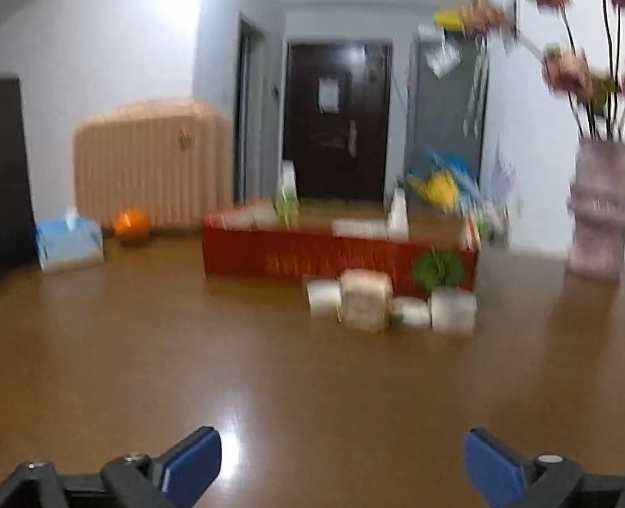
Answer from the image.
Of the two, pixel [395, 259] and pixel [252, 119], the one nearest the camera is pixel [395, 259].
Pixel [50, 69] sits 3.0 m from the camera.
The estimated depth of pixel [267, 70] from the camera is 4.5 m.
Measured point to point, pixel [242, 385] and pixel [267, 70] are 4.7 m apart.
